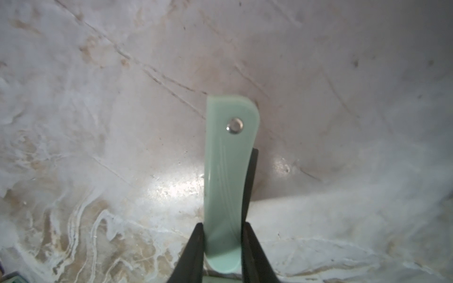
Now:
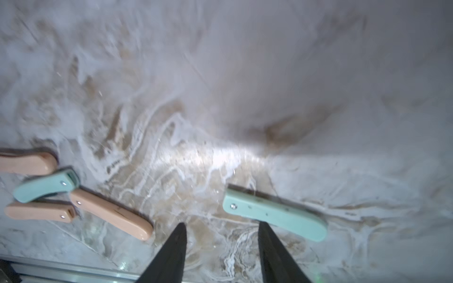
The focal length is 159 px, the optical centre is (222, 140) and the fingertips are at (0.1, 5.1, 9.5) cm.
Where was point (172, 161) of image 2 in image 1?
[115, 254]
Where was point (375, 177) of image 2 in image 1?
[323, 242]
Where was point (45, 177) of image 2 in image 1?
out of view
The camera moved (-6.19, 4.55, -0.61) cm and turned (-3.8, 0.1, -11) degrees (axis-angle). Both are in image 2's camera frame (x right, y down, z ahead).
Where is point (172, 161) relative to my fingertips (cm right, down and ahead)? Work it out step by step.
Match in image 1: (115, 254)
Lens distortion: small
Without the rotation = (115, 254) rotated by (3.8, -0.1, 11) degrees = (101, 218)
Disparity in x = 101 − 172 = -71 px
Pixels from centre = 101 − 222 = -121 px
Depth = (focal length × move right − pixels from centre × move ahead) ÷ disparity = (159 × (-6.19) − (-121) × (-0.61)) ÷ (-71) = (-984.21 − 73.81) ÷ (-71) = -1058.02 ÷ (-71) = 14.9 cm
Right of the camera = (x − centre x) × depth ÷ focal length = (172 − 222) × 14.9 ÷ 159 = -4.7 cm
Down from the camera = (y − centre y) × depth ÷ focal length = (161 − 140) × 14.9 ÷ 159 = 2.0 cm
From the fingertips = (right, down, depth) − fingertips = (-4.7, 2.0, 14.9) − (0.1, 5.1, 9.5) = (-4.8, -3.1, 5.4) cm
Between the fingers? no
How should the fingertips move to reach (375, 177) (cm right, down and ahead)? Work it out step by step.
Match in image 1: (323, 242)
Lens distortion: small
Without the rotation = (323, 242) rotated by (3.8, -0.1, 11) degrees = (299, 244)
Disparity in x = 299 − 375 = -76 px
Pixels from centre = 299 − 222 = 77 px
Depth = (focal length × move right − pixels from centre × move ahead) ÷ disparity = (159 × (-6.19) − 77 × (-0.61)) ÷ (-76) = (-984.21 − (-46.97)) ÷ (-76) = -937.24 ÷ (-76) = 12.3 cm
Right of the camera ≈ 11.8 cm
Down from the camera ≈ 2.7 cm
From the fingertips = (right, down, depth) − fingertips = (11.8, 2.7, 12.3) − (0.1, 5.1, 9.5) = (11.7, -2.4, 2.8) cm
Between the fingers? no
